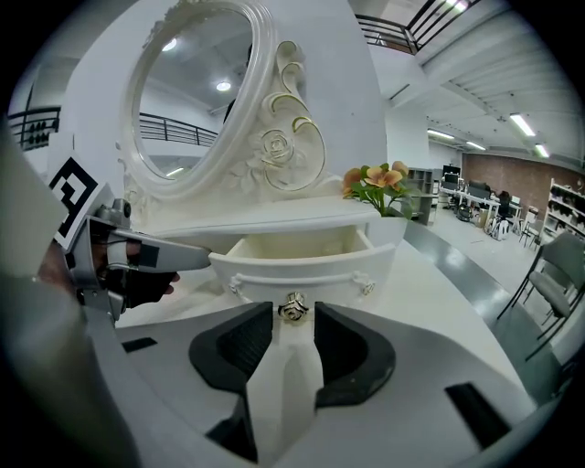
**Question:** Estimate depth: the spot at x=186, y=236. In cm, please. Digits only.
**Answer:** 18.6

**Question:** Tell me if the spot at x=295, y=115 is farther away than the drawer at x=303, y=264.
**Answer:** Yes

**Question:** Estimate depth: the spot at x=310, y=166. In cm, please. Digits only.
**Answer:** 23.0

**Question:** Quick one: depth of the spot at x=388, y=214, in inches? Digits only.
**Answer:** 7.3

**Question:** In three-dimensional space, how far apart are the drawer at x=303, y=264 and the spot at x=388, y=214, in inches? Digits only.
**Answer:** 6.7

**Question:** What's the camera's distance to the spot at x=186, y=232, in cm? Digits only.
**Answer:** 18.0

